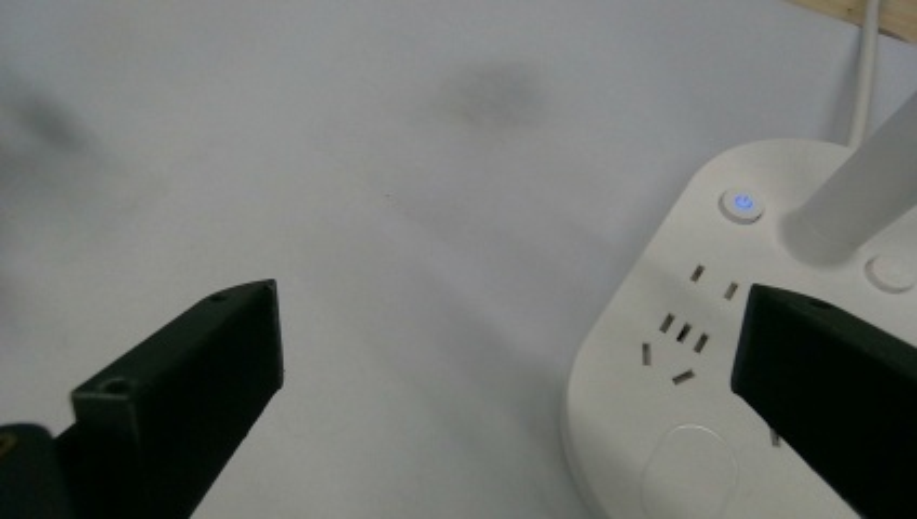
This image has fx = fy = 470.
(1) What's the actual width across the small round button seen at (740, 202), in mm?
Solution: 16 mm or so.
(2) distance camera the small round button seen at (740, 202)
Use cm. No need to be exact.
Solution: Its depth is about 18 cm.
